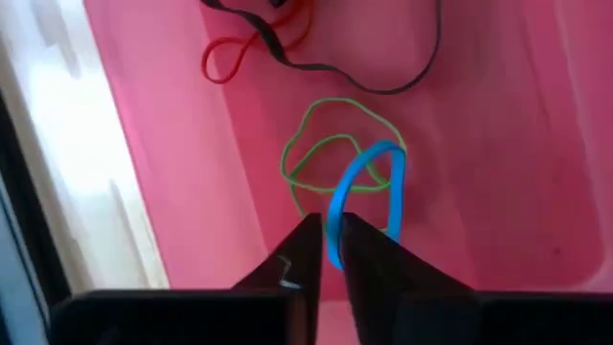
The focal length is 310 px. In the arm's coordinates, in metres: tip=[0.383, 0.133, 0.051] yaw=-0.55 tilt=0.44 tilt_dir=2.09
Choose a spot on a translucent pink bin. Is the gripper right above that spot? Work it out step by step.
Translucent pink bin: pixel (503, 120)
Going straight down, the gripper lands at: (371, 196)
Offset right in the image ≈ 0.059 m
Offset up in the image ≈ 0.038 m
Image right, in the arm's axes = (cos(yaw), sin(yaw)) = (cos(-0.55), sin(-0.55)) = (0.853, -0.523)
Image up, in the arm's axes = (-sin(yaw), cos(yaw)) = (0.523, 0.853)
Move = offset right × image right + offset up × image up = 0.059 × (0.853, -0.523) + 0.038 × (0.523, 0.853) = (0.070, 0.002) m
Target = tip + move = (0.383, 0.133) + (0.070, 0.002) = (0.453, 0.135) m
Length of the move = √(0.070² + 0.002²) = 0.070 m
Lined up (within 0.02 m)? 0.070 ≥ 0.02, so no
